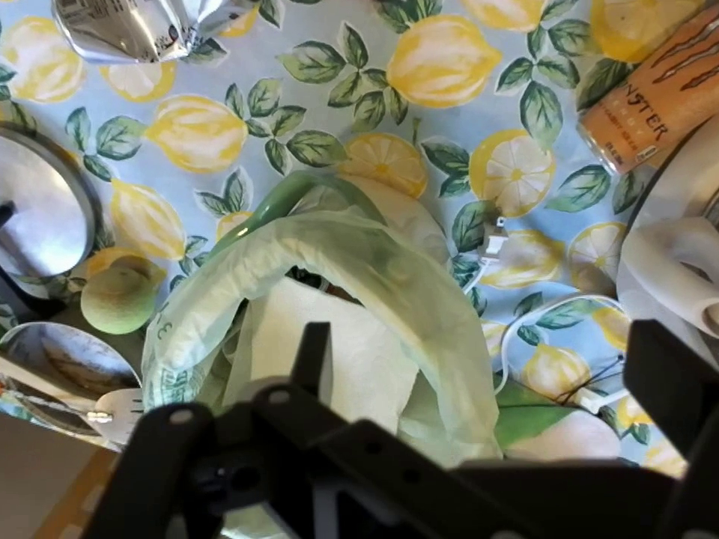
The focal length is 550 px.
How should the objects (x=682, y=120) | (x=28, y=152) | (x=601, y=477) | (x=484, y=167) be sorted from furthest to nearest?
1. (x=28, y=152)
2. (x=484, y=167)
3. (x=682, y=120)
4. (x=601, y=477)

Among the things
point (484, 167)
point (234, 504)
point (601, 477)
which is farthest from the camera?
point (484, 167)

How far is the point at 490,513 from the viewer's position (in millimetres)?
73

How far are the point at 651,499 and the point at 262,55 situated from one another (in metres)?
0.444

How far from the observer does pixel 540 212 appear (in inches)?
19.12

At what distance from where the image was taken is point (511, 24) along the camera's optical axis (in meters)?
0.411

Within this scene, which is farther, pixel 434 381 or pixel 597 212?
pixel 597 212

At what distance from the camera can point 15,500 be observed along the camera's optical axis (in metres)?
1.406

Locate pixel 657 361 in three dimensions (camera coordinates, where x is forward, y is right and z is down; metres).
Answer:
(0.138, 0.077, 0.024)

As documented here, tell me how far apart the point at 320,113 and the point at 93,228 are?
261 millimetres

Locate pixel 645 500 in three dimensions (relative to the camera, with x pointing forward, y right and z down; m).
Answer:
(0.085, 0.045, 0.037)

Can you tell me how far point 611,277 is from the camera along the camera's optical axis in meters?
0.508

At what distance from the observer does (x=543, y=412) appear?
594mm

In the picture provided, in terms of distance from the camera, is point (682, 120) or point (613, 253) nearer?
point (682, 120)

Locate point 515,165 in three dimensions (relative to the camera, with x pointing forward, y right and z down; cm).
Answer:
(46.8, 13.4, -8.9)

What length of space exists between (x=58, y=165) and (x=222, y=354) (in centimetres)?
23.5

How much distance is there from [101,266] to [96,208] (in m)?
0.068

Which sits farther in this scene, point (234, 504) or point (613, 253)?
point (613, 253)

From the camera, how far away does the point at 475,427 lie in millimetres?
310

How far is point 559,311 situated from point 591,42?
0.247 m

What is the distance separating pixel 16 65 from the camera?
19.34 inches

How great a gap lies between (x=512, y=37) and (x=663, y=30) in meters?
0.107

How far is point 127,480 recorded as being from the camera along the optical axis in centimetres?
9.1
